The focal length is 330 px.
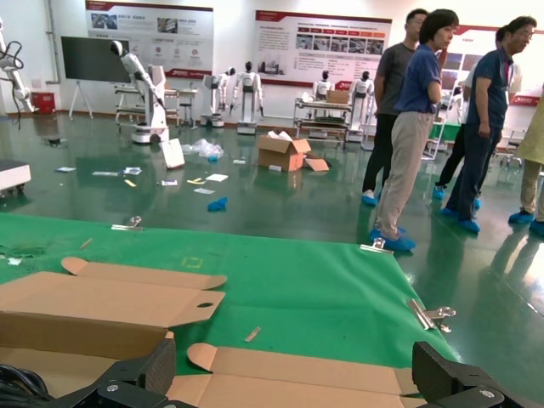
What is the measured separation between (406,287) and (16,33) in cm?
769.3

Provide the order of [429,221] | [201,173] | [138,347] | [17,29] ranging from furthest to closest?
[17,29] > [201,173] > [429,221] > [138,347]

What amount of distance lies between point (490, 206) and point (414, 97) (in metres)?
2.297

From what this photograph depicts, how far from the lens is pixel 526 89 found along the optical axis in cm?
557.9

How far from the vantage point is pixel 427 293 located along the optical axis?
6.582 feet

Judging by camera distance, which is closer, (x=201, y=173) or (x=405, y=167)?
(x=405, y=167)

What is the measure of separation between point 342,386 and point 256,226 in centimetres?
235.8

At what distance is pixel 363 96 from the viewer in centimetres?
621.8

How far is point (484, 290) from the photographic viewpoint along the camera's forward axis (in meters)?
2.075

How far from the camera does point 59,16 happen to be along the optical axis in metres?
5.993

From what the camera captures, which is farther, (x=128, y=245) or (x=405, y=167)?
(x=405, y=167)

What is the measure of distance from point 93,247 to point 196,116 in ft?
20.442

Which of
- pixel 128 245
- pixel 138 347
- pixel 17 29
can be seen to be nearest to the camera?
pixel 138 347

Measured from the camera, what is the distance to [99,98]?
630.7 cm

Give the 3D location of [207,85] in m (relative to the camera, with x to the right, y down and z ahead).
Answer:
(-1.256, -2.302, 6.324)

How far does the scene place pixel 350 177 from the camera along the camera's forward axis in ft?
14.749

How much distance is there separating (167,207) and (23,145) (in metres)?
3.175

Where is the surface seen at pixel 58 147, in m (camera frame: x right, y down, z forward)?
(-3.065, -0.837, 4.689)

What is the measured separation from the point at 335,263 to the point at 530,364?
144.5 centimetres

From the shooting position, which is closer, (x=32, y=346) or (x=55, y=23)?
(x=32, y=346)

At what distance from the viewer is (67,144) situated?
4.843 metres

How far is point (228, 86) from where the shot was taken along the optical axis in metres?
6.414

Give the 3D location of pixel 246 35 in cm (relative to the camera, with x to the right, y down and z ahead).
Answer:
(-51.5, -317.6, 614.7)
